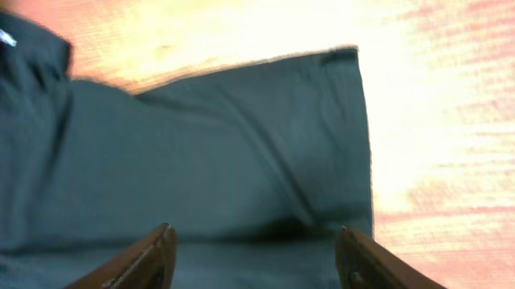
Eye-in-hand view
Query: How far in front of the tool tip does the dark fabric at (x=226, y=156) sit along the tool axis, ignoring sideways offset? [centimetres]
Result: 16.8 cm.
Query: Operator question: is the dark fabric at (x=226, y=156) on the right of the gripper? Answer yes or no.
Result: No.
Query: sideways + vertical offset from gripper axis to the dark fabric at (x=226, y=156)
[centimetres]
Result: Left: 3.1 cm, down: 5.3 cm.
